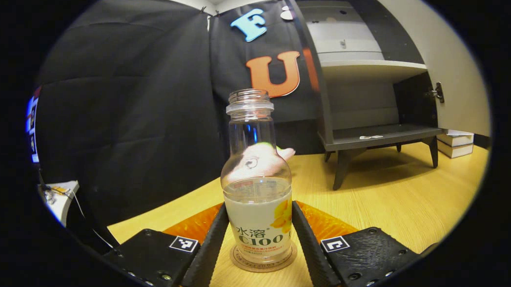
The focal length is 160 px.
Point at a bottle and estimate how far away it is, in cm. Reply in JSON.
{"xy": [256, 176], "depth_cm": 10.9}
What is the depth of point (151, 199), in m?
0.54
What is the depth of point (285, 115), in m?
0.75
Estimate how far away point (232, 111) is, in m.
0.12
